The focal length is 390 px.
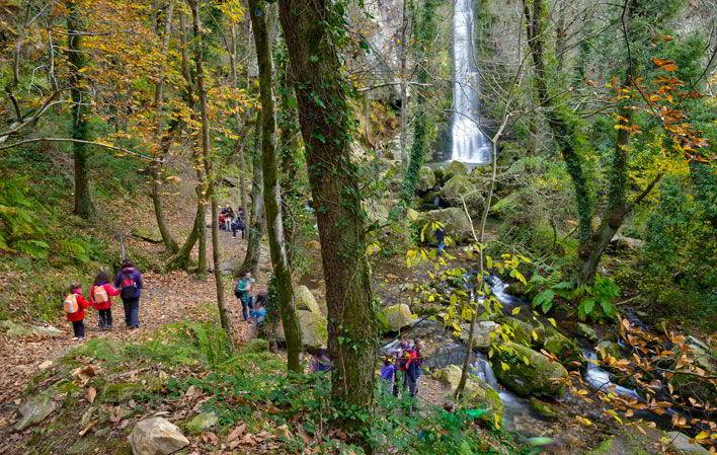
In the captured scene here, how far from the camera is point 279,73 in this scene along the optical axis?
20.3ft

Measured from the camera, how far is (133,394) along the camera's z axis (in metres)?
4.07

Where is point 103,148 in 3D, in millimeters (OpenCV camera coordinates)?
(-8810, -2732, 13539)

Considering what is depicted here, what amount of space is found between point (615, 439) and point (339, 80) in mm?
9251

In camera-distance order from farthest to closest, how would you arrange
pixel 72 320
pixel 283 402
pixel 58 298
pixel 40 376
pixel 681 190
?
1. pixel 681 190
2. pixel 58 298
3. pixel 72 320
4. pixel 40 376
5. pixel 283 402

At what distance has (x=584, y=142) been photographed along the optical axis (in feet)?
42.5

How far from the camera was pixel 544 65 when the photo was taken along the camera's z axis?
10336 mm

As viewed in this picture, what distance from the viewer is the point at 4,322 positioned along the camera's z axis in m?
7.35

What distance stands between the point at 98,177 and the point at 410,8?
13.5 meters

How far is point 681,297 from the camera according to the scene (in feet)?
40.4

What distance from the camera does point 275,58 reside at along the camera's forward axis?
477 centimetres

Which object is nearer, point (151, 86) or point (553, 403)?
point (553, 403)

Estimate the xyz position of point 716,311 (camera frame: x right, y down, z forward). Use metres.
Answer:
(10.57, 2.48, 11.55)

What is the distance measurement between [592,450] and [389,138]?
22.5 m

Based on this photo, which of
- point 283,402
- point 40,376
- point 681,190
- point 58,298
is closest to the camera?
point 283,402

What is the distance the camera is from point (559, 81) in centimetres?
1071

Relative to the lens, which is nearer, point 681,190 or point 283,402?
point 283,402

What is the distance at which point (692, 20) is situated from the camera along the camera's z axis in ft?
43.2

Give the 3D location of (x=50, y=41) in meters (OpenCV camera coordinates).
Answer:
(-4.07, -2.46, 5.16)

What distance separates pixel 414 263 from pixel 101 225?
1122cm

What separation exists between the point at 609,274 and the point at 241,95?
46.8 ft

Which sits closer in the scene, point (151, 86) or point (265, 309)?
point (265, 309)

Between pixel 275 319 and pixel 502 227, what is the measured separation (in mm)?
12191
